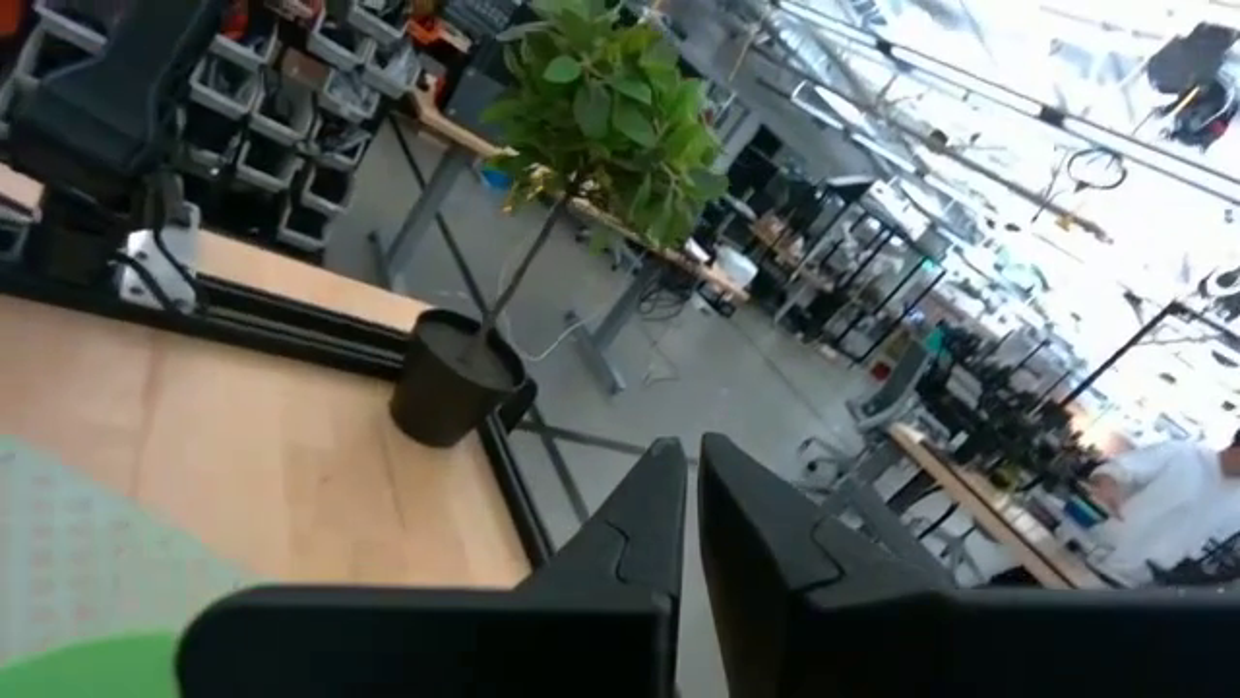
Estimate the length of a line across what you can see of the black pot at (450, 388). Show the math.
True size ≈ 10.0 cm
Edges: (409, 343), (485, 418)
Apparent size = √((485 - 409)² + (418 - 343)²) = 107 px
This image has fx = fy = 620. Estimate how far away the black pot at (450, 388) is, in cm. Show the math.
Depth = focal length · true size / apparent size = 620 · 10.0 / 107 = 57.9 cm
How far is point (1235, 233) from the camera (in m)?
3.428
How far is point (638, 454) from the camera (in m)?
2.745
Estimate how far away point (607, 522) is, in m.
0.072
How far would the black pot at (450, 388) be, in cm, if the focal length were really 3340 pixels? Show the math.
Depth = focal length · true size / apparent size = 3340 · 10.0 / 107 = 312.1 cm
